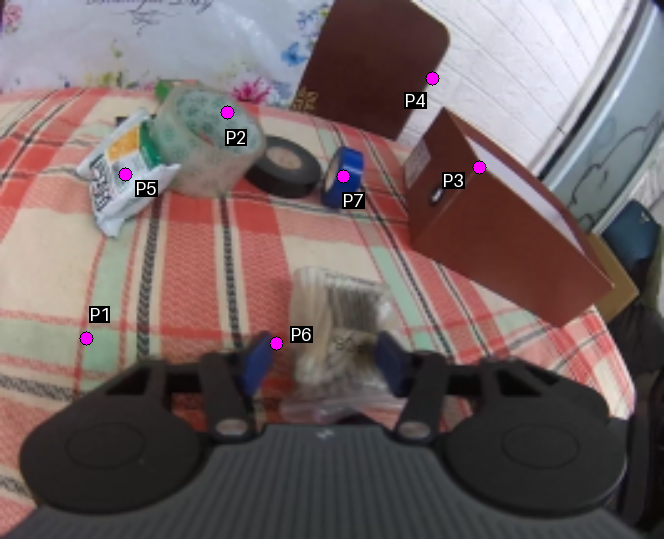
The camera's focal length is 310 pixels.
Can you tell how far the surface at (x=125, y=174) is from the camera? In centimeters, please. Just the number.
14.7
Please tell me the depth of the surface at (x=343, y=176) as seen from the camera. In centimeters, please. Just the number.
23.8
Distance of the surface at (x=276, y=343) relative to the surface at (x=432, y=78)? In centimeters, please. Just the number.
49.9
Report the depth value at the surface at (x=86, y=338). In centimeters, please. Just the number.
11.0
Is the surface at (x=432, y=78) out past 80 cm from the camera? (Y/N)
N
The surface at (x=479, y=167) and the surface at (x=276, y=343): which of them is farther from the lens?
surface at (x=479, y=167)
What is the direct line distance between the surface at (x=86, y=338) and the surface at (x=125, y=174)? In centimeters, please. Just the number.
9.5
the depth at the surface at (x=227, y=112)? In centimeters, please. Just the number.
22.4
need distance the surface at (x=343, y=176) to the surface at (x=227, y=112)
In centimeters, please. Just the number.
11.1
